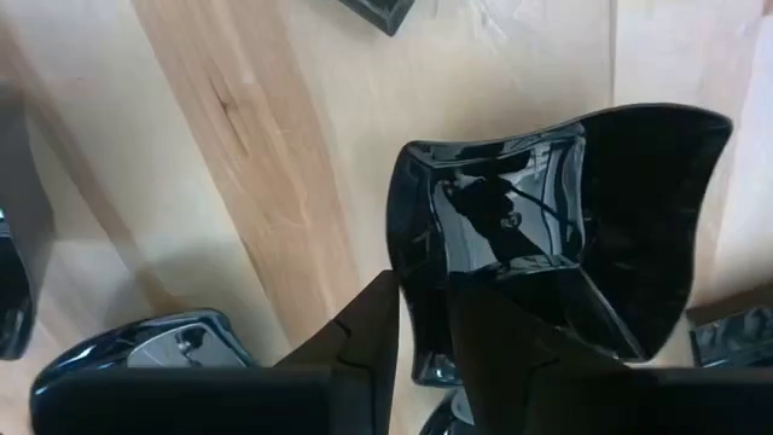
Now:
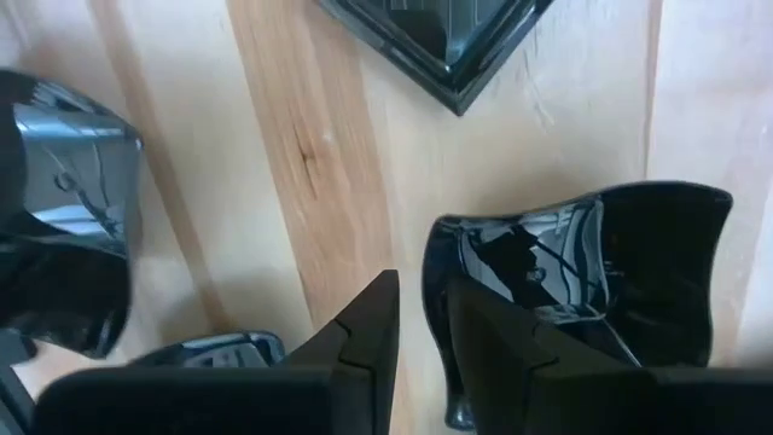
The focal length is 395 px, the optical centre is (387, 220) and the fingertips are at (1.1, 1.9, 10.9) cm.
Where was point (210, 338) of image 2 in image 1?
[151, 322]
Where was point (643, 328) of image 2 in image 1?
[620, 274]
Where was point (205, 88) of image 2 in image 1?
[90, 32]
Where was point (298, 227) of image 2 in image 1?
[233, 191]
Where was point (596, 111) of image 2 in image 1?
[552, 21]
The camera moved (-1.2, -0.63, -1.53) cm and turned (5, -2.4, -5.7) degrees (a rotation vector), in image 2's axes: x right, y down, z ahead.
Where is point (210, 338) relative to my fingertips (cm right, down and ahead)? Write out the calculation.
In image 1: (151, 322)
Lens distortion: small
Without the rotation = (151, 322) rotated by (-5, 2.4, 5.7) degrees = (157, 333)
Parallax in x = 157 - 210 = -53 px
Pixels from centre = 157 - 387 = -230 px
Depth = (focal length * move right - pixels from centre * move ahead) / parallax = (395 * (-1.2) - (-230) * (-1.53)) / (-53) = (-474 - 351.9) / (-53) = -825.9 / (-53) = 15.6 cm
Right of the camera = (x - centre x) * depth / focal length = (210 - 387) * 15.6 / 395 = -7.0 cm
Down from the camera = (y - centre y) * depth / focal length = (338 - 220) * 15.6 / 395 = 4.7 cm
From the fingertips = (right, down, depth) - fingertips = (-7.0, 4.7, 15.6) - (1.1, 1.9, 10.9) = (-8.1, 2.8, 4.7) cm
If I closed now, would that point be between the fingertips? no
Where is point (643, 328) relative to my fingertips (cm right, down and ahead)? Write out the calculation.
In image 1: (620, 274)
Lens distortion: small
Without the rotation = (620, 274) rotated by (-5, 2.4, 5.7) degrees = (639, 336)
Parallax in y = 336 - 328 = 8 px, too small to triangulate
Estimated depth ~ 12.5 cm
Right of the camera = (x - centre x) * depth / focal length = (643 - 387) * 12.5 / 395 = 8.1 cm
Down from the camera = (y - centre y) * depth / focal length = (328 - 220) * 12.5 / 395 = 3.4 cm
From the fingertips = (right, down, depth) - fingertips = (8.1, 3.4, 12.5) - (1.1, 1.9, 10.9) = (7.0, 1.5, 1.6) cm
If I closed now, would that point be between the fingertips? no
